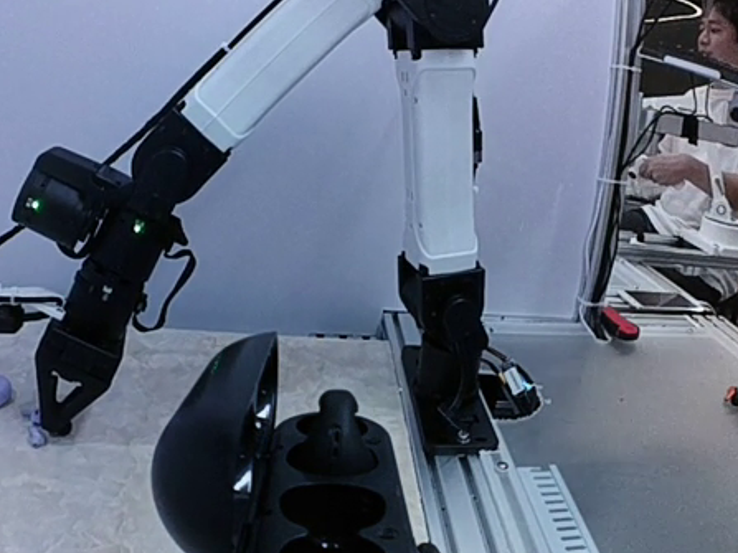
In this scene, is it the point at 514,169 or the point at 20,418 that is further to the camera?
the point at 514,169

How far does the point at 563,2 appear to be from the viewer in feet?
2.195

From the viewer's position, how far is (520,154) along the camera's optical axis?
0.732m

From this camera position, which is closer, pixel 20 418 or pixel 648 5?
pixel 20 418

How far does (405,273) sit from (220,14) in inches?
15.66

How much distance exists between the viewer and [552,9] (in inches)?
26.45

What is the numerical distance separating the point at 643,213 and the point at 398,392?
3.576 feet

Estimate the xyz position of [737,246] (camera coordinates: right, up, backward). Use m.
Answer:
(0.880, 0.071, -1.203)

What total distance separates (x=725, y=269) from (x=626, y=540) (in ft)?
3.589

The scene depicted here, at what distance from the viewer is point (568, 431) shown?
1.786ft

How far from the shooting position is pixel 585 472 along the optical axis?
18.89 inches

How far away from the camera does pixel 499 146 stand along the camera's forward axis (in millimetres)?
727

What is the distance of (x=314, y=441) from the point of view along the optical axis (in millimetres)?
95

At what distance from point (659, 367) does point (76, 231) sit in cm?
67.5

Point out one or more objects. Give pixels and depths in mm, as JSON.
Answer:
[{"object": "lid", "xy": [212, 454], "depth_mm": 68}, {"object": "black charging case", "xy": [334, 545], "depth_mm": 75}, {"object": "aluminium rail", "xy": [565, 545], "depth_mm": 393}]

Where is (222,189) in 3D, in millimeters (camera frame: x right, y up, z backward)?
(-183, 110, -710)

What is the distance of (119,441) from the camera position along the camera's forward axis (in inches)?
18.48

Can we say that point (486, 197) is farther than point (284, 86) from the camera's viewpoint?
Yes
